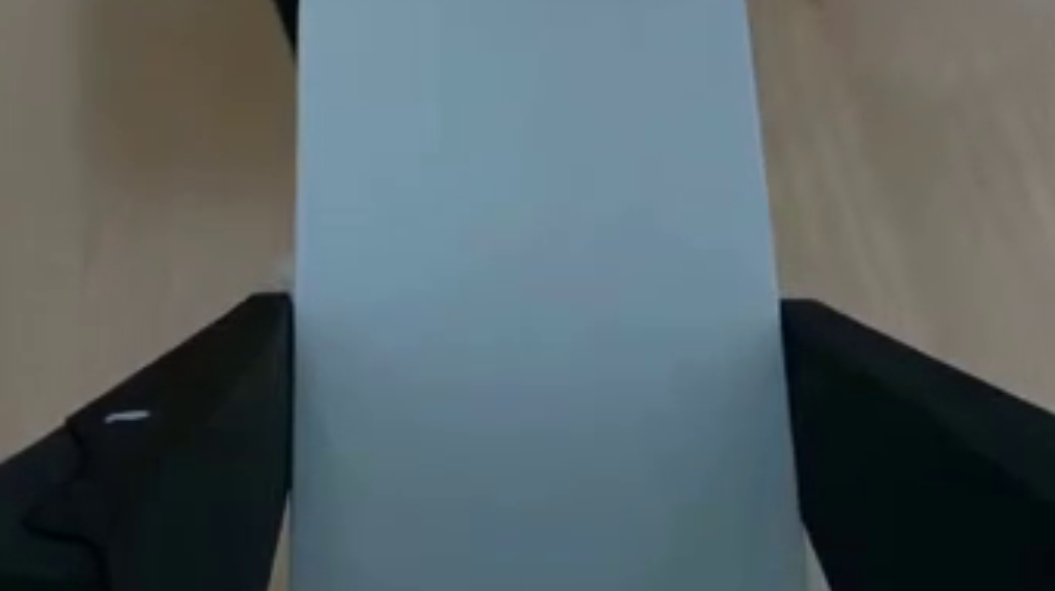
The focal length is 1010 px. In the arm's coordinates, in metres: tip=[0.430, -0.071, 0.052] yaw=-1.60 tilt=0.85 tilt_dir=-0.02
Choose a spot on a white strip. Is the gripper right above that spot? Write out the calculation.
White strip: at (549, 570)
Where the gripper would land: (529, 341)
Gap right in the picture ~ 0.001 m
Gap up in the picture ~ -0.023 m
Picture right, in the arm's axes = (cos(yaw), sin(yaw)) = (cos(-1.60), sin(-1.60)) = (-0.029, -1.000)
Picture up, in the arm's axes = (-sin(yaw), cos(yaw)) = (1.000, -0.029)
Move = gap right * picture right + gap up * picture up = 0.001 * (-0.029, -1.000) + (-0.023) * (1.000, -0.029) = (-0.023, 0.000) m
New position = tip + move = (0.430, -0.071) + (-0.023, 0.000) = (0.407, -0.071) m
Length of the move = sqrt((-0.023)**2 + 0.000**2) = 0.023 m
Lined up (within 0.02 m)? 0.023 >= 0.02, so no
